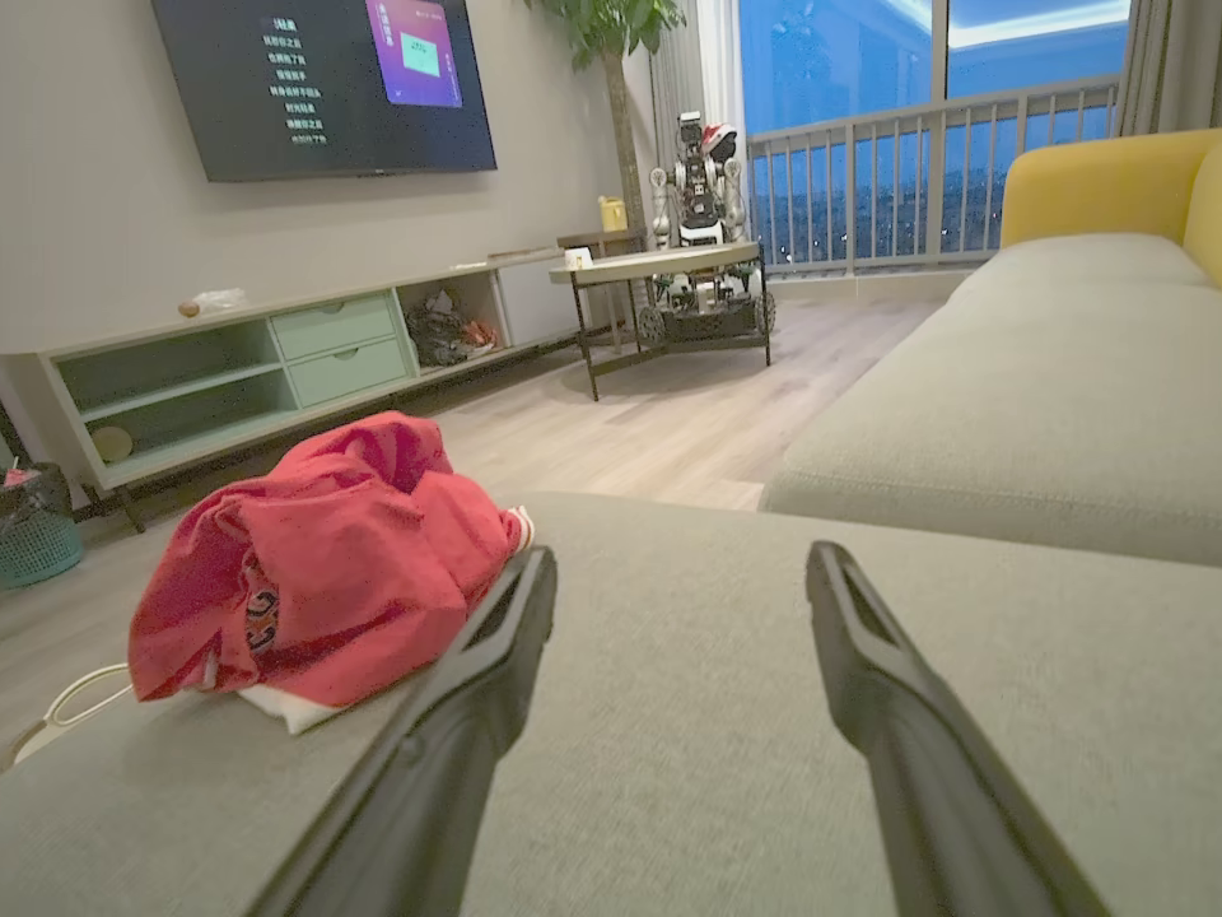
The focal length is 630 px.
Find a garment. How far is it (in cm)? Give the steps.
Position in the image: (334, 562)
Edge pixels: (259, 477), (380, 690)
Apparent size = √((380 − 259)² + (690 − 477)²) = 245 px
Physical size ≈ 12.7 cm
Depth = focal length × physical size / apparent size = 630 × 12.7 / 245 = 32.7 cm
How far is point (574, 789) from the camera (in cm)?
25.6
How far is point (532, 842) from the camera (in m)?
0.238
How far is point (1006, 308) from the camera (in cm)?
110.4
